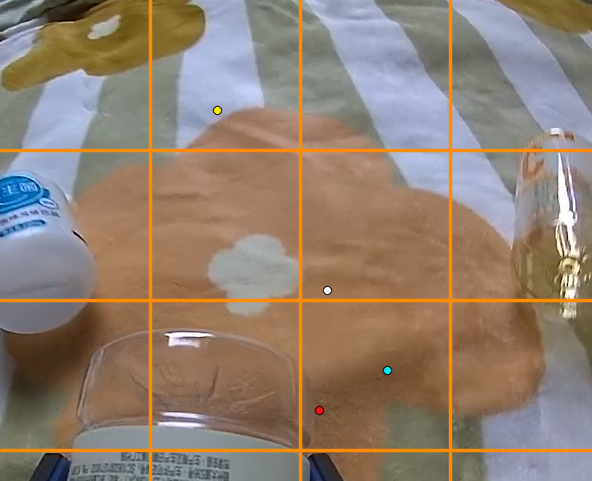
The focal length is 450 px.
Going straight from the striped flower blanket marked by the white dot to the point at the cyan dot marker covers 48 mm.
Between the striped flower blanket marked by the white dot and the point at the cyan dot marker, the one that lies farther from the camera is the striped flower blanket marked by the white dot.
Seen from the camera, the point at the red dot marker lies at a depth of 162 mm.
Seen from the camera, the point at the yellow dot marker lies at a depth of 319 mm.
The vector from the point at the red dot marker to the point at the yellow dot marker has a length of 234 mm.
